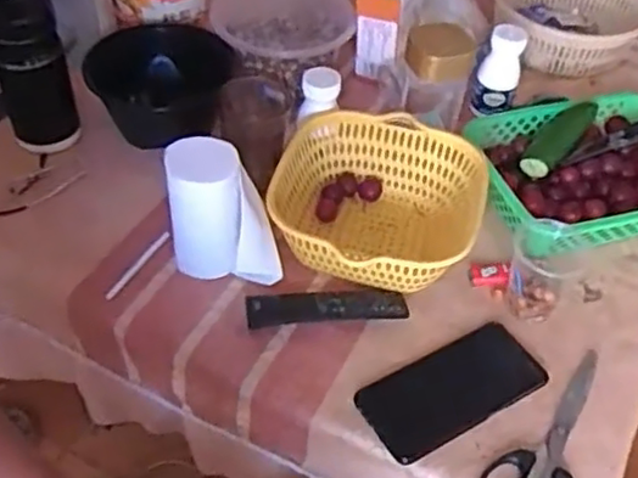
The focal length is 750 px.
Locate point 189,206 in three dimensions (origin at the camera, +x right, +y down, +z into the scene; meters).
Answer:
(-0.112, -0.028, 0.647)

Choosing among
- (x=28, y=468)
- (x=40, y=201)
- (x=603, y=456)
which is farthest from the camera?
(x=40, y=201)

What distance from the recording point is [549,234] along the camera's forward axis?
697mm

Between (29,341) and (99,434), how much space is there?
0.31 metres

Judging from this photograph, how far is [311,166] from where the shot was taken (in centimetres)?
79.9

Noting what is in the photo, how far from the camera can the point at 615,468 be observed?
60.6 centimetres

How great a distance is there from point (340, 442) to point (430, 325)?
0.14m

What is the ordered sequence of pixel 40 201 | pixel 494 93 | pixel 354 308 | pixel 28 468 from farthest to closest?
pixel 494 93 > pixel 40 201 > pixel 354 308 > pixel 28 468

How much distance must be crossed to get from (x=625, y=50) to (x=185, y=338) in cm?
71.7

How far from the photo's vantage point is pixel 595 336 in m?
0.70

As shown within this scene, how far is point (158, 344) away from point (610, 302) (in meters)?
0.43

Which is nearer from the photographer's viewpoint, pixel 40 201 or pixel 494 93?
pixel 40 201

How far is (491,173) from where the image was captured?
29.46 inches

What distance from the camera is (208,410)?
2.241ft

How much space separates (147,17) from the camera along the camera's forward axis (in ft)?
2.94

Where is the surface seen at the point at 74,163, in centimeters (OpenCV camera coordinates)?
(-26.5, -8.2, 81.4)

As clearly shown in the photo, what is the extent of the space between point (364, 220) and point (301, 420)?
9.54 inches

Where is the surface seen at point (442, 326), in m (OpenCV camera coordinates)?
(0.115, 0.081, 0.700)

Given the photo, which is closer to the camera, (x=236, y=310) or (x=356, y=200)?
(x=236, y=310)

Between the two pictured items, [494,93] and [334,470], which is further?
[494,93]

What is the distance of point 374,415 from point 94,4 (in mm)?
713

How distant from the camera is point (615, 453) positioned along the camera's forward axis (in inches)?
24.21

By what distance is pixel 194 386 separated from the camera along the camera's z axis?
2.191 ft
